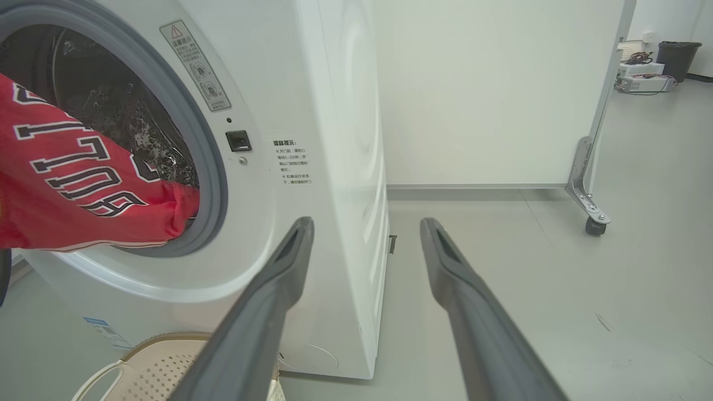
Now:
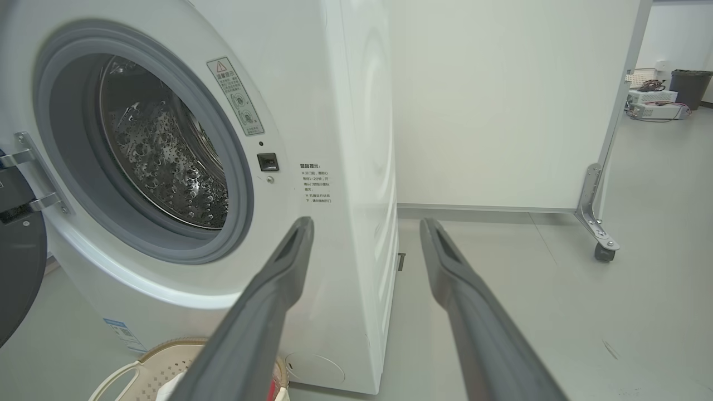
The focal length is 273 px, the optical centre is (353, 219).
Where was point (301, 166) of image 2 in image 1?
[274, 143]
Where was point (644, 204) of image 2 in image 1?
[634, 177]
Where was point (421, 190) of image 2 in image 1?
[411, 170]
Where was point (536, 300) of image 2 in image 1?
[528, 277]
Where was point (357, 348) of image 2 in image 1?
[349, 336]
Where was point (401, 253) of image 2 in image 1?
[392, 235]
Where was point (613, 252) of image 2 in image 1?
[604, 225]
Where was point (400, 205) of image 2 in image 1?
[389, 186]
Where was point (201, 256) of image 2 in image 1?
[178, 248]
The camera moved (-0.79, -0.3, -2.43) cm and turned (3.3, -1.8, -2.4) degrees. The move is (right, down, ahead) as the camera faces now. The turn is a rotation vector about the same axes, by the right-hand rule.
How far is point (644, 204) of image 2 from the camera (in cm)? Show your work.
In image 1: (634, 177)
Lens distortion: too large to triangulate
Estimated depth ≈ 95.0 cm
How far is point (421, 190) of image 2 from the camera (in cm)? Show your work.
In image 1: (411, 170)
Lens distortion: small
With the camera's turn undone = (411, 170) rotated by (-3.3, 1.8, 2.4) degrees = (421, 188)
Shift in y = 188 - 190 = -2 px, too small to triangulate
Estimated depth ≈ 94.1 cm
